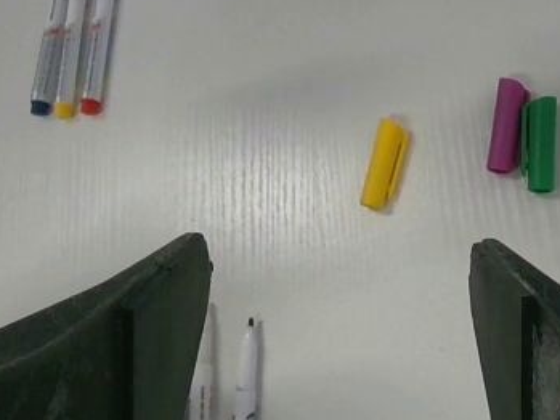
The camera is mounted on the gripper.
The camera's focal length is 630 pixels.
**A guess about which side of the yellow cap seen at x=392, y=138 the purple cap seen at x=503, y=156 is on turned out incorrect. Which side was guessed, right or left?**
left

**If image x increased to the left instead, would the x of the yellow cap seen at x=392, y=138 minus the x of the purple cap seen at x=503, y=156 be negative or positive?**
positive

